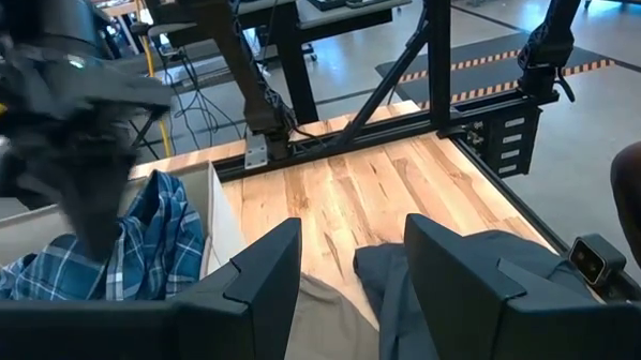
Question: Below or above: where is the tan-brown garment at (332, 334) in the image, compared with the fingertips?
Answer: The tan-brown garment at (332, 334) appears below the fingertips in the image.

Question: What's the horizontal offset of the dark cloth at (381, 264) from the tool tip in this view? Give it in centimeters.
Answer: Just about 6.3 cm to the right.

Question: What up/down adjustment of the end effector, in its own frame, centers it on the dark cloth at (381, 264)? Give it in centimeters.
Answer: You'd move 23.2 cm down.

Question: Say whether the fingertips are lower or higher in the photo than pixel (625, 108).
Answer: The fingertips are lower in the photo.

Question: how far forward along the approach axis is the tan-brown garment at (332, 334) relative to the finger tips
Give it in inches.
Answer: 9.3 in from the fingertips.

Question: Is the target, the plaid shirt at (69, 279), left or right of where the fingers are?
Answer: Left, judging by the image.

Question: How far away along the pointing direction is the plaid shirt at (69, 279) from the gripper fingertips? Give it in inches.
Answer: That'd be 4.7 in.

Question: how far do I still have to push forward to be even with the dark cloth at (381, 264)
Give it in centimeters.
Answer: About 31.5 cm.

